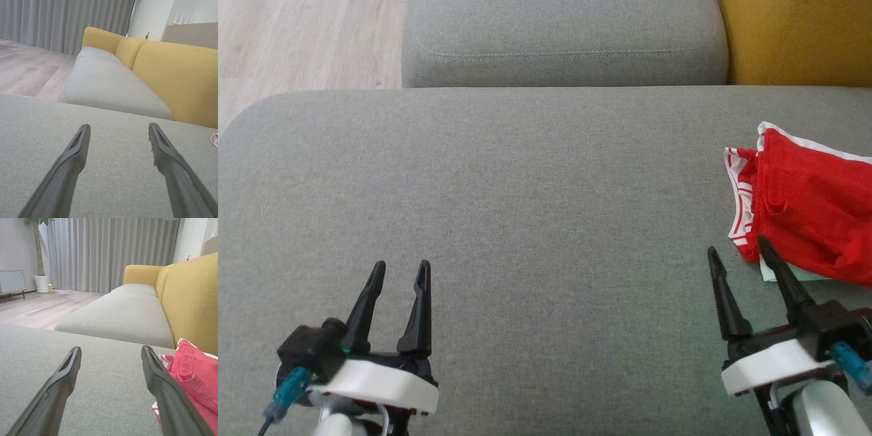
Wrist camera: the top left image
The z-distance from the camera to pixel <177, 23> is 1.67 meters.
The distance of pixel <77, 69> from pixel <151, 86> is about 0.55 meters.
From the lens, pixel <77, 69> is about 0.99 meters away.
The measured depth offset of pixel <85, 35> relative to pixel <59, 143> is 2.40 meters.
